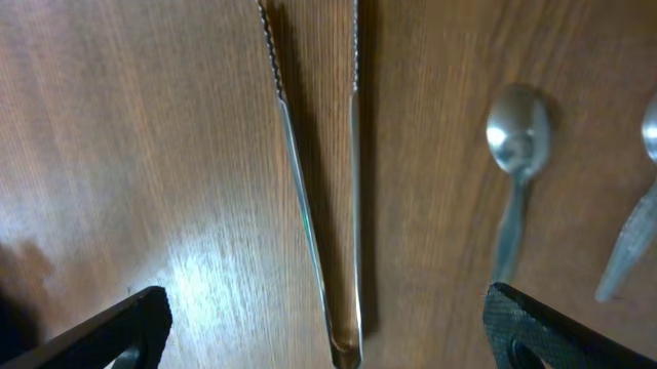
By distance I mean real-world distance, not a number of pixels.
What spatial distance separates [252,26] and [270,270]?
14.0 cm

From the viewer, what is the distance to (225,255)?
210 mm

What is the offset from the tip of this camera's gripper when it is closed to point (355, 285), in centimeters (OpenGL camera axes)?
(1.8, -3.0, -11.5)

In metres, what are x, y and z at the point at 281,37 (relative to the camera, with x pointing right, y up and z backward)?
(-0.022, 0.070, -0.156)

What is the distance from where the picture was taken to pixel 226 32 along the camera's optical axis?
0.516ft

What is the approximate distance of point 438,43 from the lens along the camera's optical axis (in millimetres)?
151

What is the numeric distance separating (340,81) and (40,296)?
263mm

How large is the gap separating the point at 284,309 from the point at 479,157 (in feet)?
0.51

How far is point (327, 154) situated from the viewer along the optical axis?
17.7cm

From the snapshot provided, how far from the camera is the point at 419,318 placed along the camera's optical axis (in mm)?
216

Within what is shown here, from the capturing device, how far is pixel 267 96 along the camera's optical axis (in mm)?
168

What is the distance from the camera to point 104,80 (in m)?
0.17

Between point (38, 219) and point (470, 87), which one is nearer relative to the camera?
point (470, 87)

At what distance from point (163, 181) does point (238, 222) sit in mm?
49

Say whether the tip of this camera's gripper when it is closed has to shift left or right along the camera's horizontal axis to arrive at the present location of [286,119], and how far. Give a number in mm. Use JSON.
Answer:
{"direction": "left", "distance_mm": 21}

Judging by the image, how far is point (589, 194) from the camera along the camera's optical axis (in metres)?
0.17

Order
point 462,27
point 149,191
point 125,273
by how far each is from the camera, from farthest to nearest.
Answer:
point 125,273 → point 149,191 → point 462,27

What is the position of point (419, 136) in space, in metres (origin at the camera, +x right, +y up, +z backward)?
(0.046, 0.025, -0.169)

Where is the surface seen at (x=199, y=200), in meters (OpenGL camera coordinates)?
(-0.076, -0.009, -0.195)

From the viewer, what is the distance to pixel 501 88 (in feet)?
0.51

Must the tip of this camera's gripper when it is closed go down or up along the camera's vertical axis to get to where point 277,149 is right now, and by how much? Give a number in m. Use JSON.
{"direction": "up", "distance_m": 0.053}

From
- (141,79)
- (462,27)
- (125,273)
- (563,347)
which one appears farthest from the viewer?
(125,273)

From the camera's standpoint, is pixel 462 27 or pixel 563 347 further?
pixel 462 27

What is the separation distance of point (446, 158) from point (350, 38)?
7.6cm

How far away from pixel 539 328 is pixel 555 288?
15.8 centimetres

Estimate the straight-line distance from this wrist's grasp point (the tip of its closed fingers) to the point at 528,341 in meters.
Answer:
0.05

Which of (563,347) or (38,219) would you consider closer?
(563,347)
